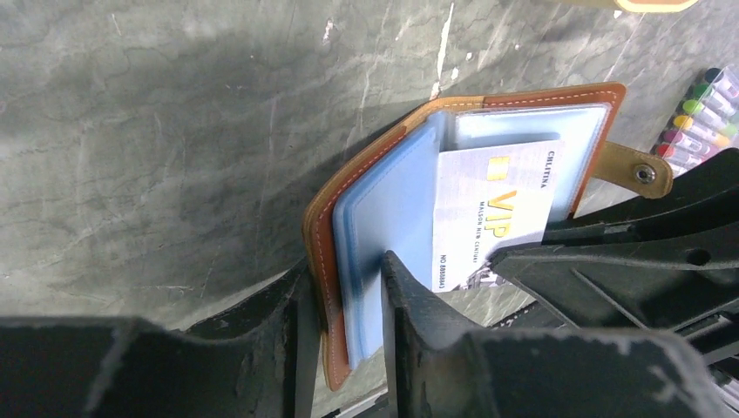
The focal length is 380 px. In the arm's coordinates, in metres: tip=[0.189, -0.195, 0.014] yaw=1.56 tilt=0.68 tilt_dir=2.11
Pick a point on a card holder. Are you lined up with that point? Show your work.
Card holder: at (609, 167)
Spot straight below the gripper: (353, 255)
Offset right in the picture: about 0.128 m
Offset up in the picture: about 0.017 m
Picture right, in the arm's axes = (cos(yaw), sin(yaw)) = (cos(1.56), sin(1.56)) = (0.011, 1.000)
Picture up, in the arm's axes = (-sin(yaw), cos(yaw)) = (-1.000, 0.011)
Move = offset right * picture right + offset up * picture up = 0.128 * (0.011, 1.000) + 0.017 * (-1.000, 0.011) = (-0.016, 0.128) m
Goal = tip + move = (0.189, -0.195) + (-0.016, 0.128) = (0.173, -0.067) m
Length of the move = sqrt((-0.016)^2 + 0.128^2) = 0.129 m
Lined up (within 0.02 m)? 0.129 >= 0.02, so no
